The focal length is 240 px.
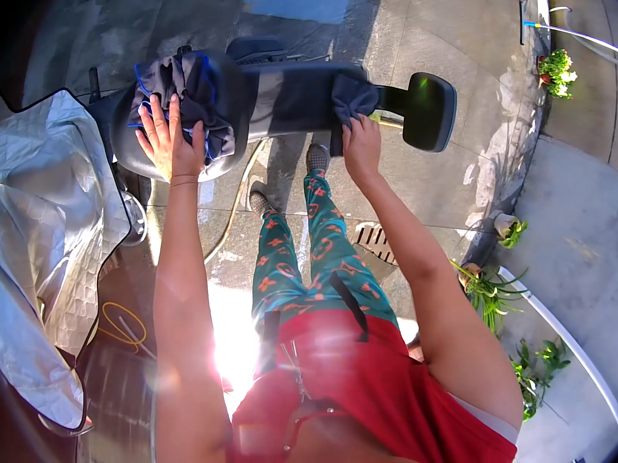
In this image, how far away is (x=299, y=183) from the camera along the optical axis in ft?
3.87

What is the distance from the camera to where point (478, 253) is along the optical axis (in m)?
1.84

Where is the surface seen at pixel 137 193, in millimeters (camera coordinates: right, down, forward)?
(-890, -178, 974)

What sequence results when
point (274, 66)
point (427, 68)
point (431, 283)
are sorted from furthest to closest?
1. point (427, 68)
2. point (274, 66)
3. point (431, 283)

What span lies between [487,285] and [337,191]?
65.93 inches

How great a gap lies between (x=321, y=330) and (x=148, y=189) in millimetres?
1126

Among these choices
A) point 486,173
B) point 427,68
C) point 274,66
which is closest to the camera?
point 274,66

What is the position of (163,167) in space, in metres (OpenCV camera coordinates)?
(-0.257, -0.106, 0.348)

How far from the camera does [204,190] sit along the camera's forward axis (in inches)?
42.98

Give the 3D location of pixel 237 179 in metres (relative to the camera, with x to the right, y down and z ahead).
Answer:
(-0.349, -0.245, 1.093)

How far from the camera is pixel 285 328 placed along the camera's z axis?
1.309 ft

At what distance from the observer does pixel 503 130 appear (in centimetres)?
120.7

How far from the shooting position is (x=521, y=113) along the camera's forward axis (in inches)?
43.43

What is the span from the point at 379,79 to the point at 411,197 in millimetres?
753

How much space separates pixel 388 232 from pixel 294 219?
3.012 feet

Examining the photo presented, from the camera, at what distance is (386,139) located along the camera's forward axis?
1.14m

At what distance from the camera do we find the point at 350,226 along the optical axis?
1380 millimetres

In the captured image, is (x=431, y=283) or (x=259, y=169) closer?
(x=431, y=283)

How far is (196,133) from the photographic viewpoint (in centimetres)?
32.8

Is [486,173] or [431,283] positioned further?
[486,173]

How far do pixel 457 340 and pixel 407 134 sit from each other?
406 millimetres

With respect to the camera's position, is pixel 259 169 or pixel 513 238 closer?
pixel 259 169

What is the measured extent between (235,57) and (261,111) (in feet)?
1.25
